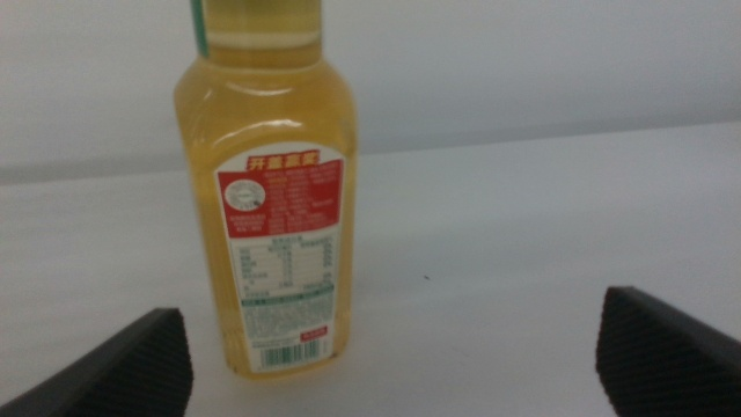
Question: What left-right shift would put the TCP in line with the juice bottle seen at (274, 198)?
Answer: Left 1.5 inches.

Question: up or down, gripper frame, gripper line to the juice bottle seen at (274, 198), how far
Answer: Up 0.3 inches.

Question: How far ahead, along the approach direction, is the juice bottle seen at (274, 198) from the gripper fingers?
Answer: 2.8 inches.

